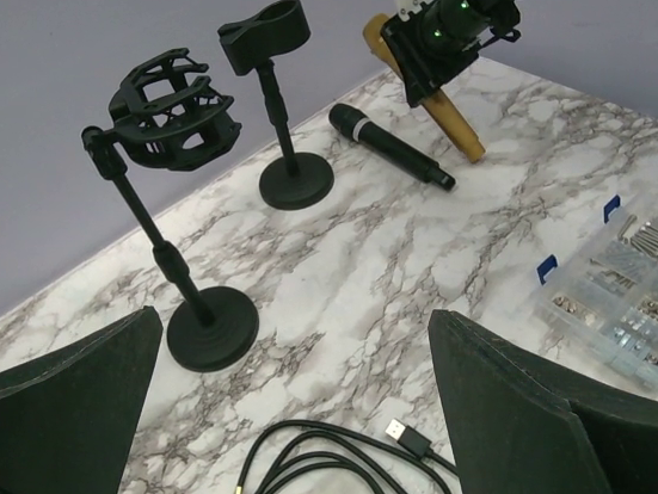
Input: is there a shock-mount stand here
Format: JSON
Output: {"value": true}
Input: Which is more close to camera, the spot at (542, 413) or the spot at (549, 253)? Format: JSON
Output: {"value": "spot at (542, 413)"}
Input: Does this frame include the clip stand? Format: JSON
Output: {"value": true}
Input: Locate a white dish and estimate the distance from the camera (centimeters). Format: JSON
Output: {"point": null, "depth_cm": null}
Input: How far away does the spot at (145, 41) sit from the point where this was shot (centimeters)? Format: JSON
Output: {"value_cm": 57.2}
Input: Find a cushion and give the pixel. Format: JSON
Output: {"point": null}
